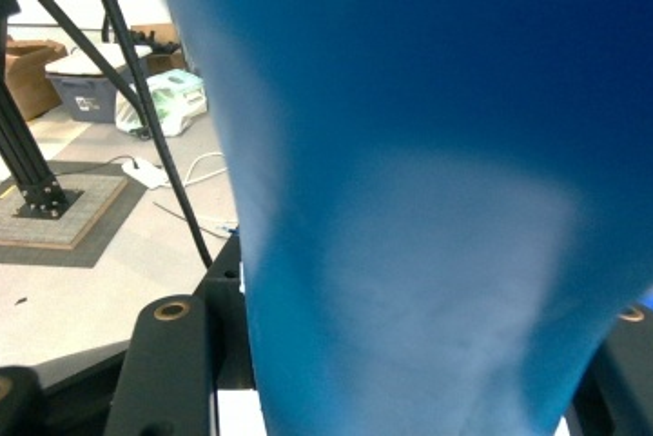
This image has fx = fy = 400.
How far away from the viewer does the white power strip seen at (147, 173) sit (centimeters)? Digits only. 167.9
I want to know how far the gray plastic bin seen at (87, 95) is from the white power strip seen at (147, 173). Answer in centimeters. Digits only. 74.2
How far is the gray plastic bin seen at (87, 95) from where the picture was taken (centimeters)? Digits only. 202.9
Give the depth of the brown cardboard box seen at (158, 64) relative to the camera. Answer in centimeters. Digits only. 236.0
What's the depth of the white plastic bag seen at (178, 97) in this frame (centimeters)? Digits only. 197.1
